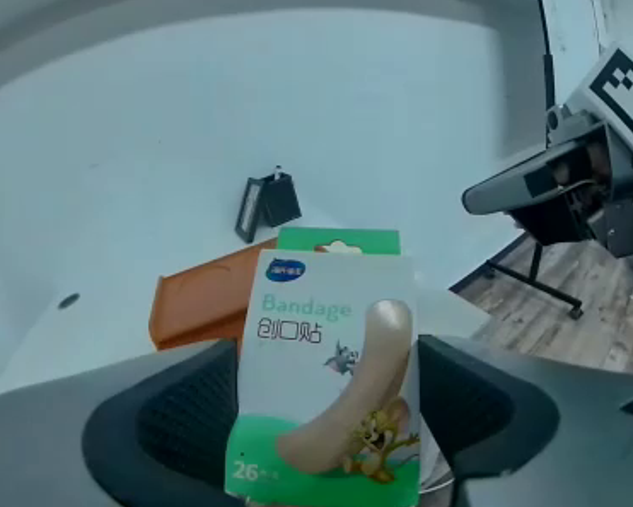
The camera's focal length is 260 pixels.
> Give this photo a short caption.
Gripper holding a bandage box
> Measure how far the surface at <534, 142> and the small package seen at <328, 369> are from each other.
1938 mm
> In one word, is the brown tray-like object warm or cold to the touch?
Unknown
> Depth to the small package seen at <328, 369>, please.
89 mm
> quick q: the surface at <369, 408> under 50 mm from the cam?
no
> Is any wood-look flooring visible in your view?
Yes, on the right side
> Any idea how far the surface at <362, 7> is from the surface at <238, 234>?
813 mm
